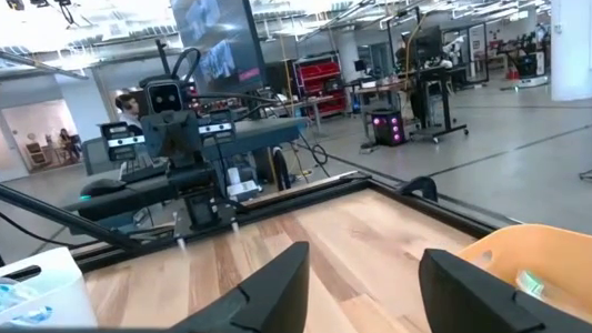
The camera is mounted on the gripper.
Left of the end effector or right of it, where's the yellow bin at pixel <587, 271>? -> right
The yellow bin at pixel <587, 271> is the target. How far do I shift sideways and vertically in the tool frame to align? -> right: 22.1 cm, down: 12.3 cm
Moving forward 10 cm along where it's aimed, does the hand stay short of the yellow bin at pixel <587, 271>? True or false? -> true
